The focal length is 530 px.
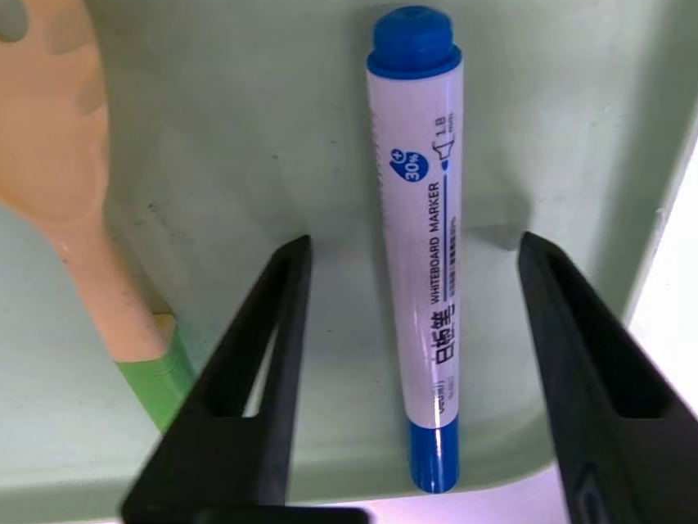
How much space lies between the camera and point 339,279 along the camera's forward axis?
0.431ft

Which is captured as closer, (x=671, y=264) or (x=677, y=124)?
(x=677, y=124)

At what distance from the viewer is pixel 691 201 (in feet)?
0.402

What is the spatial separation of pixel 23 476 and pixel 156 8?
16.7cm

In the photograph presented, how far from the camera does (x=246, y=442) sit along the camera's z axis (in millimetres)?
83

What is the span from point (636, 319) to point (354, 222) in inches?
3.45

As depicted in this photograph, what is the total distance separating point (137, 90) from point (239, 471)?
0.071m

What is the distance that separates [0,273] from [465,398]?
130 millimetres

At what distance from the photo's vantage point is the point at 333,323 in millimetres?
141

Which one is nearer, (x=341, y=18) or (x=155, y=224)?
(x=341, y=18)

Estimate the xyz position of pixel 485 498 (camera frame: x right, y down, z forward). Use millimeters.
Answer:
(55, 95, 209)

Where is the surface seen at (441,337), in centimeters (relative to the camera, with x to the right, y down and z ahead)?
(2.2, 1.8, 12.4)

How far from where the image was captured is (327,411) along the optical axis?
0.165 meters

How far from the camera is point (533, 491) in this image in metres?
0.206

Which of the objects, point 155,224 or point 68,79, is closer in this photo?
point 68,79

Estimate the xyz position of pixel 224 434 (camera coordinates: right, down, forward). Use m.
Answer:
(-0.020, 0.027, 0.084)

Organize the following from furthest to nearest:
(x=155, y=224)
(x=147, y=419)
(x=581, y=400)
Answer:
(x=147, y=419) → (x=155, y=224) → (x=581, y=400)

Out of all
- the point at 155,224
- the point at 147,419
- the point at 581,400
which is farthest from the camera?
the point at 147,419

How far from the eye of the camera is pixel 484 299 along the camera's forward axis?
0.450 ft

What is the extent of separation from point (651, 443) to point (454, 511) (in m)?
0.159

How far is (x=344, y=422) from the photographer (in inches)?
6.64

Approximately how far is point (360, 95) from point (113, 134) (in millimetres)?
49

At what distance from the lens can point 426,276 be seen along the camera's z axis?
0.111m
